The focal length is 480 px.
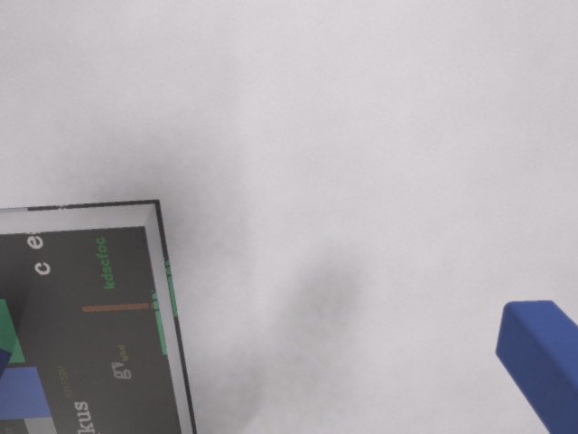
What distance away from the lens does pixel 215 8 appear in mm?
168

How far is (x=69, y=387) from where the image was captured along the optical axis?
0.197 metres

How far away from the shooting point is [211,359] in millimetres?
228

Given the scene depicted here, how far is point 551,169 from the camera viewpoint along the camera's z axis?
198mm

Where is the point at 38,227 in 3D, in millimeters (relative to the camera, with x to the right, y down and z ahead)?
(-94, 4, 178)

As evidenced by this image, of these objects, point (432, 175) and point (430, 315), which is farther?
point (430, 315)

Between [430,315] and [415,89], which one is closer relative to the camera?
[415,89]

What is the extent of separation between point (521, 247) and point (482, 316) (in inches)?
1.44

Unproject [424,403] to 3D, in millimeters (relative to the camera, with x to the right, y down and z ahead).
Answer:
(67, 93, 245)

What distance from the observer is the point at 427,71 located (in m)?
0.180

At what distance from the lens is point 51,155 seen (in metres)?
0.186

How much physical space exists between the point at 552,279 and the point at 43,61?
226 millimetres

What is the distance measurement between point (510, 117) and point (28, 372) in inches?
8.52

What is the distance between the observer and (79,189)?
19.2 centimetres

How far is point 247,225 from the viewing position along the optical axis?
7.93 inches

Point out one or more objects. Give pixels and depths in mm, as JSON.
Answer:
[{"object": "book", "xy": [55, 311], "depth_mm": 182}]

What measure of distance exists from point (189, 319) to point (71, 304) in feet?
0.179
